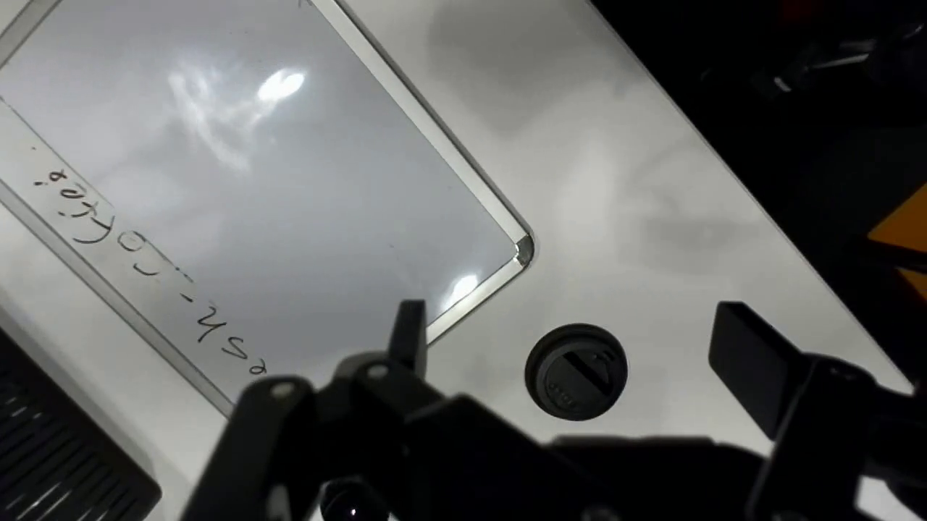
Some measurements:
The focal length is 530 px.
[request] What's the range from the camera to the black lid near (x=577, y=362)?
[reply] 420mm
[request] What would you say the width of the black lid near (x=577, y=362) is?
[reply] 80mm
